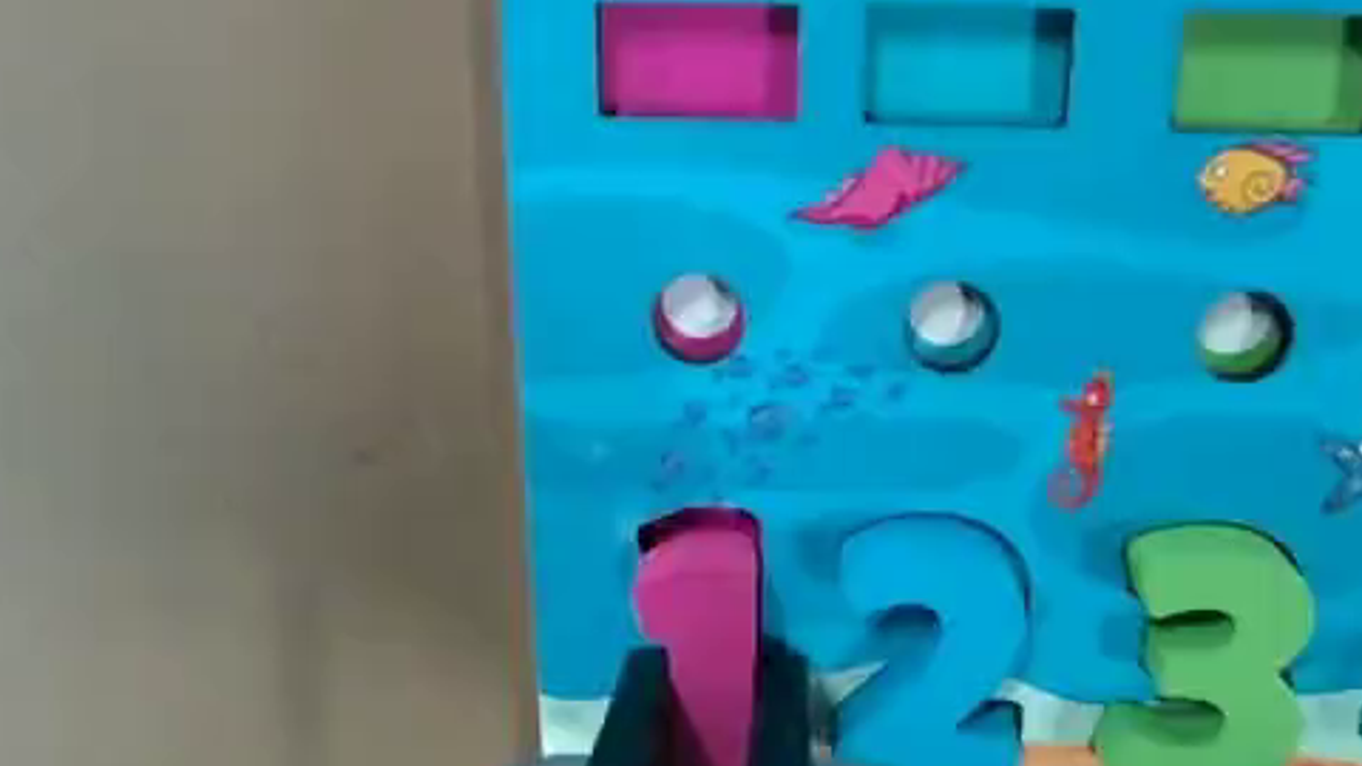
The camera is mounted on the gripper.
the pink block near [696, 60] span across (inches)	0.5
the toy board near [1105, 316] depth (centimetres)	14.0
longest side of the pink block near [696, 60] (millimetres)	24
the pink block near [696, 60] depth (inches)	5.3
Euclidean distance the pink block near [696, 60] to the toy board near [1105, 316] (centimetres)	6.0
